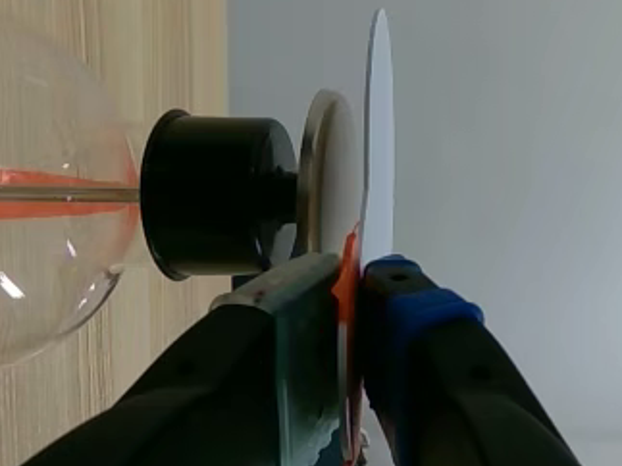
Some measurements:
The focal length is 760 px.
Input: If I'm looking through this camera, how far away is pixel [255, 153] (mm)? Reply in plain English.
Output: About 165 mm.
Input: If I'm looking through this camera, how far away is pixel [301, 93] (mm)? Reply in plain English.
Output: About 1338 mm.
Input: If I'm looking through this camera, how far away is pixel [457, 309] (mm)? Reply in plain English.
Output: About 105 mm.
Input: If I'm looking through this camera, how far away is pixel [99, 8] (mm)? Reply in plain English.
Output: About 392 mm.
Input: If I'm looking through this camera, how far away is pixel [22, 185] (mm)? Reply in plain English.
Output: About 169 mm.
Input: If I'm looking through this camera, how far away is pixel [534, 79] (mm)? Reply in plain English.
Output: About 1232 mm.
